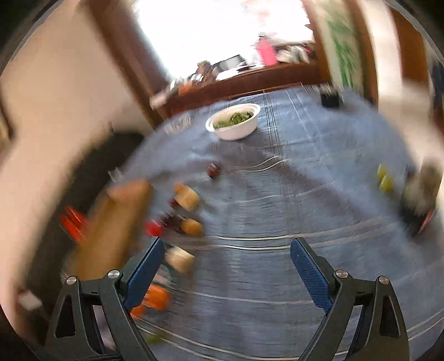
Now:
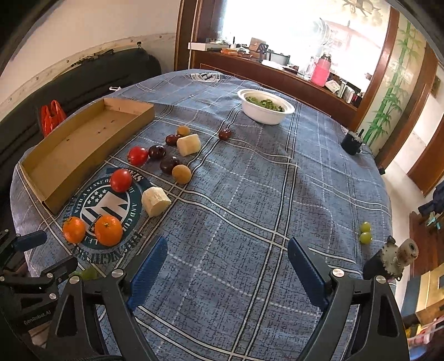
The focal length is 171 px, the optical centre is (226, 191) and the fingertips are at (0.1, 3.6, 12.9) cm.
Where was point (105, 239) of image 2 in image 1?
[159, 305]
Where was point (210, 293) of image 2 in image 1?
[251, 315]
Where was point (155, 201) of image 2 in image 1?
[180, 262]
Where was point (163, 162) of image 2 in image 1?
[175, 225]
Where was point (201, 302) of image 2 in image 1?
[245, 324]
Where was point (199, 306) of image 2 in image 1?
[245, 328]
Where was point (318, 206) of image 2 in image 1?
[321, 186]
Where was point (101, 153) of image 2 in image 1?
[125, 239]
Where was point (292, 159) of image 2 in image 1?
[280, 155]
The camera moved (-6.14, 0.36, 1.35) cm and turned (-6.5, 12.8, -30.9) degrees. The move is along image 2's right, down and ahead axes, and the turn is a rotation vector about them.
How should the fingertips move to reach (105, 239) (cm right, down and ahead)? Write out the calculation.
Same point in image 1: (159, 305)
Lens distortion: too large to triangulate
Depth by eye: about 14.8 cm
Right of the camera: about -13.2 cm
Down from the camera: about 5.3 cm
Offset = (right, down, depth) - fingertips = (-13.2, 5.3, 14.8) - (0.1, 3.6, 12.9) = (-13.3, 1.7, 1.9) cm
Between the fingers? no
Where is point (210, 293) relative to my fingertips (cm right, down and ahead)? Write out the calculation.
Same point in image 1: (251, 315)
Lens distortion: too large to triangulate
Depth by eye: about 14.9 cm
Right of the camera: about -1.6 cm
Down from the camera: about 10.3 cm
Offset = (right, down, depth) - fingertips = (-1.6, 10.3, 14.9) - (0.1, 3.6, 12.9) = (-1.7, 6.7, 2.0) cm
Between the fingers? no
